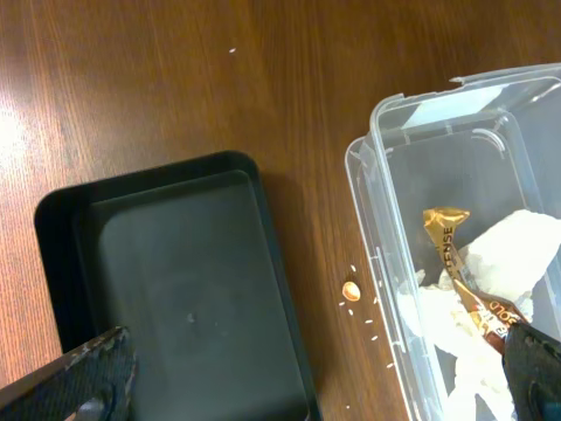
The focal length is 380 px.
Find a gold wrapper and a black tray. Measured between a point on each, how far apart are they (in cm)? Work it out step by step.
Gold wrapper: at (494, 313), depth ≈ 33.5 cm
Black tray: at (157, 237), depth ≈ 35.3 cm
Offset across the image ≈ 31.4 cm
Depth offset = 35.3 - 33.5 = 1.8 cm
Total distance = √(offset across the image² + depth offset²) = √(31.4² + 1.8²) = 31.5 cm
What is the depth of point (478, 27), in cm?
42.0
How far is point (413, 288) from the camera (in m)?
0.283
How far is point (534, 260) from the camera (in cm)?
35.9
